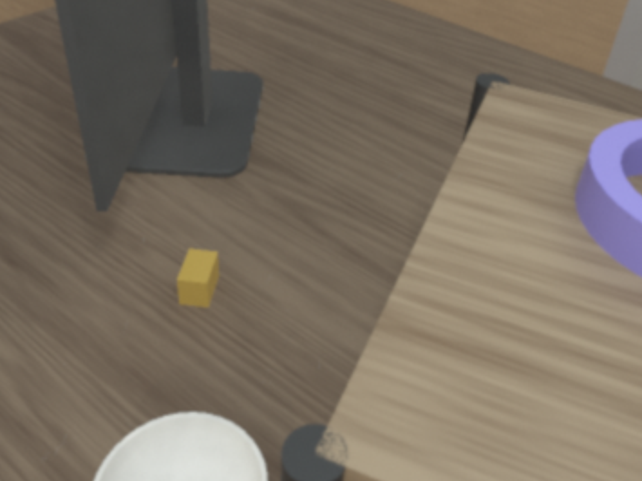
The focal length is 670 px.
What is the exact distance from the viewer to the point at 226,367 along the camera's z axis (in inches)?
20.75

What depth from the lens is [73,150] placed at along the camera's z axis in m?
0.724

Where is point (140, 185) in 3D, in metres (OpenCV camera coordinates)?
(-0.184, -0.057, 0.686)

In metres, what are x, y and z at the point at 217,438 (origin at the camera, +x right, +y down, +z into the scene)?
(-0.069, 0.131, 0.463)

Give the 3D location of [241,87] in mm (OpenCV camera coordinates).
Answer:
(-99, -191, 824)

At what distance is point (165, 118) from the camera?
763 millimetres

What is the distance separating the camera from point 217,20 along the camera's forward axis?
98.6 cm

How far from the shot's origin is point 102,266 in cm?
60.0

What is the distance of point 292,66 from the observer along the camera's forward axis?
2.932ft

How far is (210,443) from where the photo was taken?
46.4cm

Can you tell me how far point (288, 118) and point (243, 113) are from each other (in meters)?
0.054

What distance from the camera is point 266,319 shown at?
564 mm

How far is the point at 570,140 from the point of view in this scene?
1.153 feet
